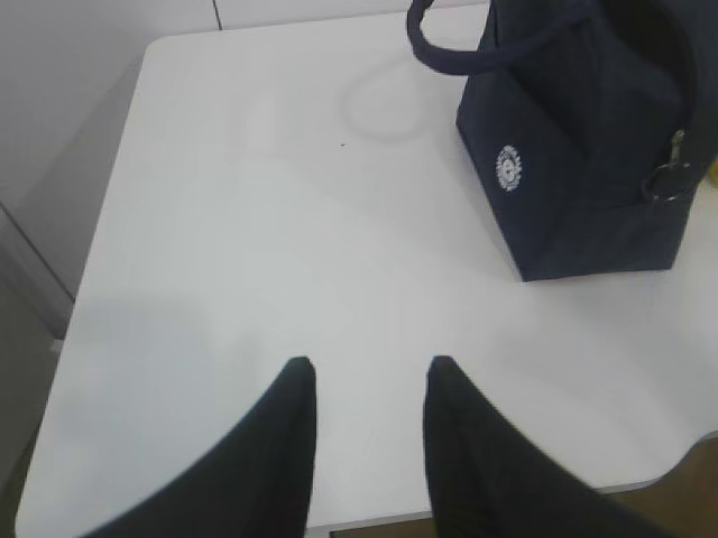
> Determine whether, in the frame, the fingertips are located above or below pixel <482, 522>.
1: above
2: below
1
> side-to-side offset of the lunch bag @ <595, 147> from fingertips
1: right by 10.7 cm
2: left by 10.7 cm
1
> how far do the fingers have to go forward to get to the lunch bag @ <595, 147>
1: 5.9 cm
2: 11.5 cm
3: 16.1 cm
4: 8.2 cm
3
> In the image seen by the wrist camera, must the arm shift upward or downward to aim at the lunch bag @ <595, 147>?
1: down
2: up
2
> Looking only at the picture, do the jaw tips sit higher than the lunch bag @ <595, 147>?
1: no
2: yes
1
